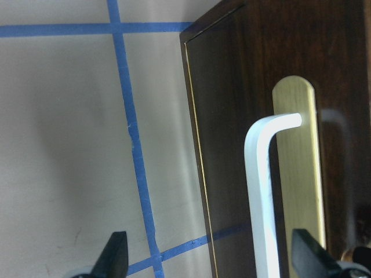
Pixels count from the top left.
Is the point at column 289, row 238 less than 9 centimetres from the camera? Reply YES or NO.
NO
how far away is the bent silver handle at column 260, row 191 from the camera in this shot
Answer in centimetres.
15.8
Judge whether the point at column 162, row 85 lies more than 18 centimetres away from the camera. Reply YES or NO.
YES
